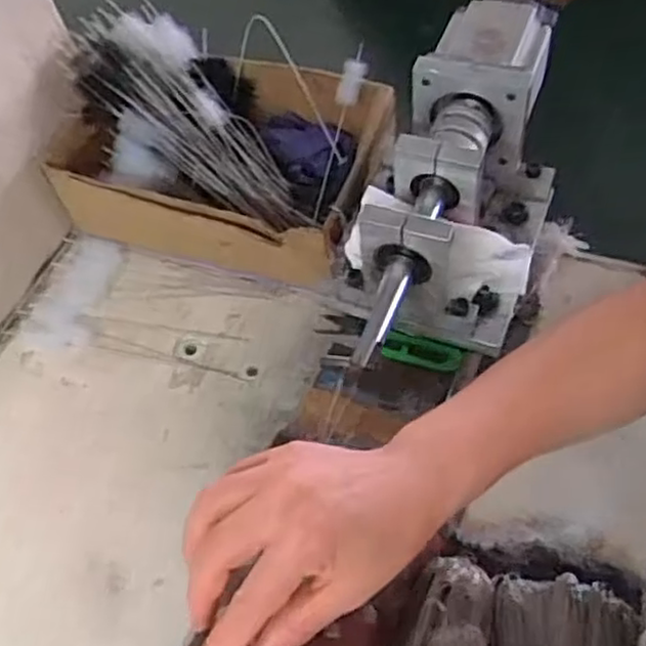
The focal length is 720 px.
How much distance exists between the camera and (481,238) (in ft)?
1.71

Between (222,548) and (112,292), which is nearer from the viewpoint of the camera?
(222,548)

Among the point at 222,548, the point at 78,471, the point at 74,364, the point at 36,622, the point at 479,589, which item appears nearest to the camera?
the point at 222,548

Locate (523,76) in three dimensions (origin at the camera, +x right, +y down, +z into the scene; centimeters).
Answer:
(14.2, -17.5, 50.8)

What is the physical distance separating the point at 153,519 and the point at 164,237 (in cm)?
25.5

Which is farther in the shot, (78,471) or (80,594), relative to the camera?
(78,471)

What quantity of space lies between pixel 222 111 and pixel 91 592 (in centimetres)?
42.5

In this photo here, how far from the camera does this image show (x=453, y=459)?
36.9cm

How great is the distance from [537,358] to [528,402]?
29 millimetres

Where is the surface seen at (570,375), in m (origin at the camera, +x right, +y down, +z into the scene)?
(0.141, 0.030, 0.408)

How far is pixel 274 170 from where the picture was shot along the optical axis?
2.211ft

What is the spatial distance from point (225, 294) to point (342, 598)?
0.37 m

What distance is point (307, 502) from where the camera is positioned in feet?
1.06

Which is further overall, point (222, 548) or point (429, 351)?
point (429, 351)

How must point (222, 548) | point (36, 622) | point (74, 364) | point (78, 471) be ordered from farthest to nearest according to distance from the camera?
1. point (74, 364)
2. point (78, 471)
3. point (36, 622)
4. point (222, 548)

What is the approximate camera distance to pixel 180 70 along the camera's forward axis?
0.69 m

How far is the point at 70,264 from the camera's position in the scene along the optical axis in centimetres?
70.0

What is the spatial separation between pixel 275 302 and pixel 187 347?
0.09 metres

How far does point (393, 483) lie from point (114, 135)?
48.1cm

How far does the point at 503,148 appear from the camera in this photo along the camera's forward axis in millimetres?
552

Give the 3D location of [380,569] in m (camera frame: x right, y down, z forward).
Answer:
(0.027, 0.116, 0.336)

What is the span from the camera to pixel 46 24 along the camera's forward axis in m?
0.63

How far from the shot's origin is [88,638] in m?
0.51
